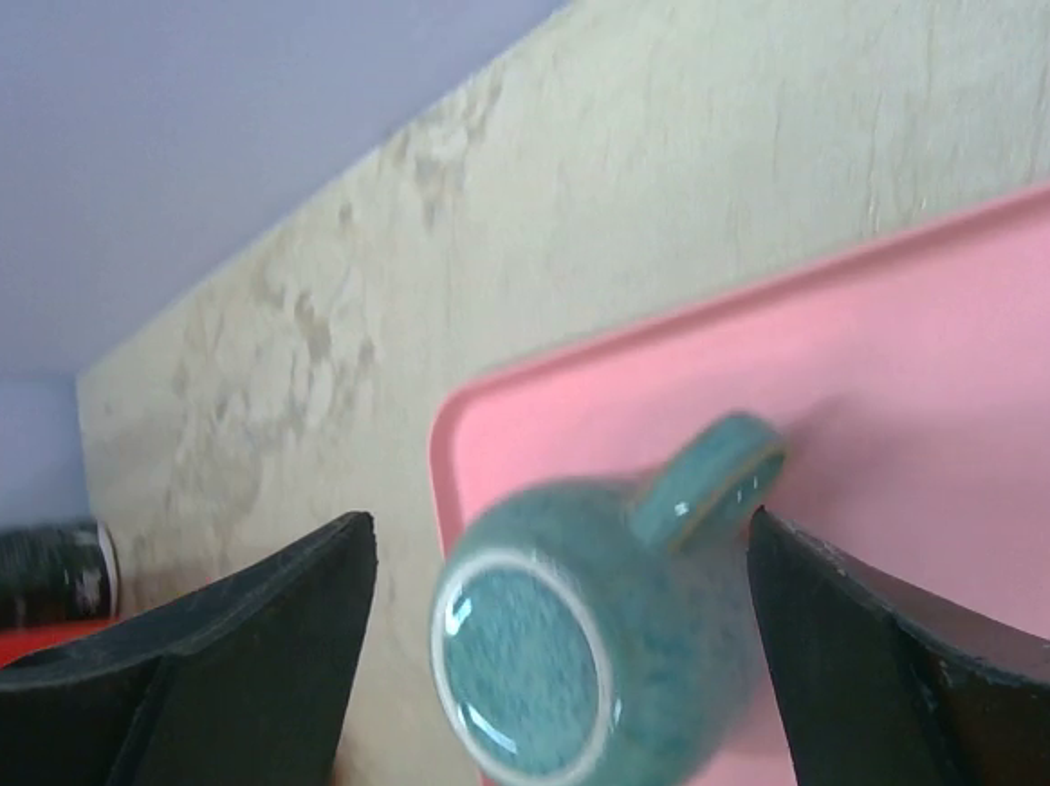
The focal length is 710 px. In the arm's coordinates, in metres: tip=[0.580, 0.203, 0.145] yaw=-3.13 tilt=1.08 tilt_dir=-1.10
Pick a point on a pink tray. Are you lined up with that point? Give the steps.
Pink tray: pixel (942, 368)
Spot straight below the gripper: (662, 518)
Error right in the picture ≈ 0.050 m
Error up in the picture ≈ 0.042 m
Picture right, in the arm's axes = (cos(yaw), sin(yaw)) = (cos(-3.13), sin(-3.13)) = (-1.000, -0.012)
Picture up, in the arm's axes = (-sin(yaw), cos(yaw)) = (0.012, -1.000)
Move = error right × picture right + error up × picture up = 0.050 × (-1.000, -0.012) + 0.042 × (0.012, -1.000) = (-0.049, -0.043) m
Goal = tip + move = (0.580, 0.203) + (-0.049, -0.043) = (0.531, 0.160) m
Length of the move = √((-0.049)² + (-0.043)²) = 0.065 m
Lined up (within 0.02 m)? 0.065 ≥ 0.02, so no
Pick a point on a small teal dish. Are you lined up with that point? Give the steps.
Small teal dish: pixel (594, 631)
Spot straight below the gripper: (662, 518)
Error right in the picture ≈ -0.020 m
Error up in the picture ≈ -0.031 m
Picture right, in the arm's axes = (cos(yaw), sin(yaw)) = (cos(-3.13), sin(-3.13)) = (-1.000, -0.012)
Picture up, in the arm's axes = (-sin(yaw), cos(yaw)) = (0.012, -1.000)
Move = error right × picture right + error up × picture up = -0.020 × (-1.000, -0.012) + (-0.031) × (0.012, -1.000) = (0.020, 0.031) m
Goal = tip + move = (0.580, 0.203) + (0.020, 0.031) = (0.600, 0.234) m
Length of the move = √(0.020² + 0.031²) = 0.037 m
Lined up (within 0.02 m)? 0.037 ≥ 0.02, so no
